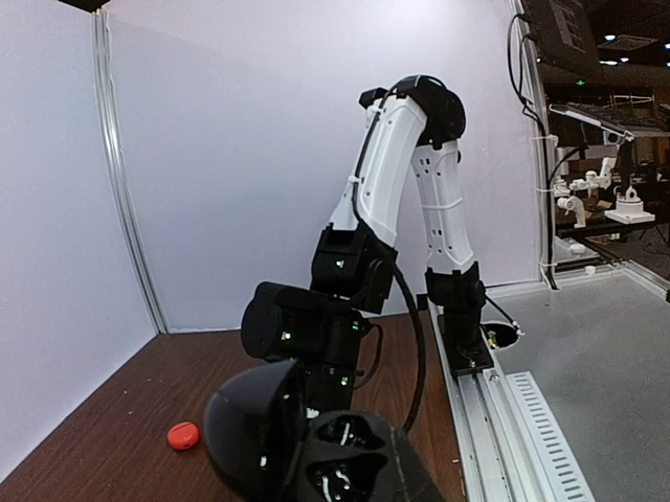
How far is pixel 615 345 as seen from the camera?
446 millimetres

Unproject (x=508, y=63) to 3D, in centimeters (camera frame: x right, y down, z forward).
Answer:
(35.0, -42.4, 61.5)

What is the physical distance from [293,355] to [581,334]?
0.502 m

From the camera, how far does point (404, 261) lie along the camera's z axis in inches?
30.92

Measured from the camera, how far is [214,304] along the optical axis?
86.6cm

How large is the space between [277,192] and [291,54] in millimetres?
314

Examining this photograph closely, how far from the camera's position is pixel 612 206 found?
103.8 centimetres

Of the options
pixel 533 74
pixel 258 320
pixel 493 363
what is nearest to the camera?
pixel 258 320

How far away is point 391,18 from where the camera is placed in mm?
624

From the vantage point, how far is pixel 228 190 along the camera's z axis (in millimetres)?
777

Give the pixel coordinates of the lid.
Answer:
(251, 424)

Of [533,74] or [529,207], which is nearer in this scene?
[533,74]

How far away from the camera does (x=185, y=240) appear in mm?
826

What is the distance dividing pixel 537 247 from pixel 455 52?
46.8 centimetres

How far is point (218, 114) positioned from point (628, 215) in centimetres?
132.1

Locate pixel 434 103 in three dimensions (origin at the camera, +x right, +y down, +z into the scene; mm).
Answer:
(110, -192, 387)

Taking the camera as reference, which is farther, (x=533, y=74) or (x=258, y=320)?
(x=533, y=74)

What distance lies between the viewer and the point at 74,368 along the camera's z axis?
0.580 m
